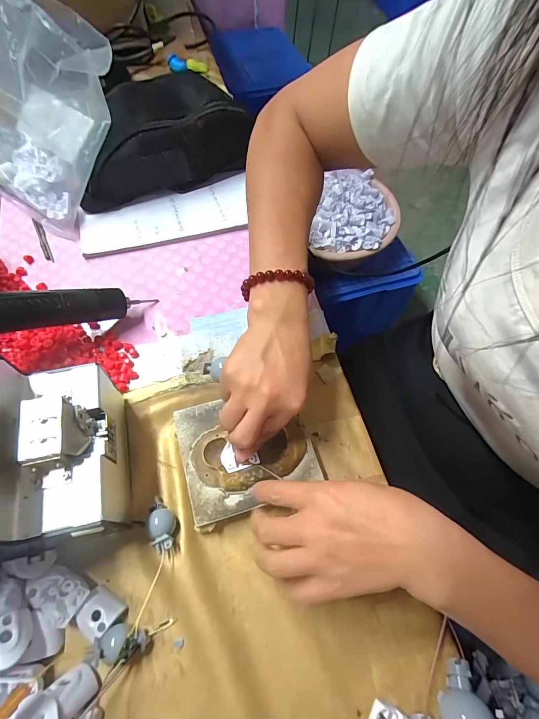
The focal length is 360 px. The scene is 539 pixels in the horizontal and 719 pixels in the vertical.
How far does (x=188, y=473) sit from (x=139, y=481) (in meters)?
0.053

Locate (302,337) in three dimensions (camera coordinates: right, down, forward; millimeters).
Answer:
(27, -17, 293)

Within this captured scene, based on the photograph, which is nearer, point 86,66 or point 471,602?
point 471,602

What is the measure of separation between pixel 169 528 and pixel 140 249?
1.107 ft

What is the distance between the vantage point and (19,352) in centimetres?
38.2

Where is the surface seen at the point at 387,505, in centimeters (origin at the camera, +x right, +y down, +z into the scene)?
(7.7, 9.5, 23.5)

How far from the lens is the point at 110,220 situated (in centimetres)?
49.5

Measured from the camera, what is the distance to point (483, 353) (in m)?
0.251

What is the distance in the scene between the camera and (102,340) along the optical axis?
1.296ft

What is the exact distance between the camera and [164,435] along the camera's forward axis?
354 mm

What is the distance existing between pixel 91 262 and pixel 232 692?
18.14 inches

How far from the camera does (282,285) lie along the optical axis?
299 millimetres

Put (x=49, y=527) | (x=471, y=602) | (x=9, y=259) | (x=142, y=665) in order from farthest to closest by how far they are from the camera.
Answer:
(x=9, y=259), (x=142, y=665), (x=49, y=527), (x=471, y=602)

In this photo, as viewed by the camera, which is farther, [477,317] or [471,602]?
[477,317]

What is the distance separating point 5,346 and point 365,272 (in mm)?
849

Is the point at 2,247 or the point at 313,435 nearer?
the point at 313,435

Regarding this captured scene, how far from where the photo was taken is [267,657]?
281 mm

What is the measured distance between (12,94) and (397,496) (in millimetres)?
655

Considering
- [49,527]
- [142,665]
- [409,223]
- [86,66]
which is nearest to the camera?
[49,527]

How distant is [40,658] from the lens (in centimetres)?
26.6

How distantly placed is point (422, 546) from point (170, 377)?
0.897ft

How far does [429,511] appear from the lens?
232mm

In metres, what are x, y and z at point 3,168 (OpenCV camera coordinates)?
(-0.361, -0.258, 0.489)
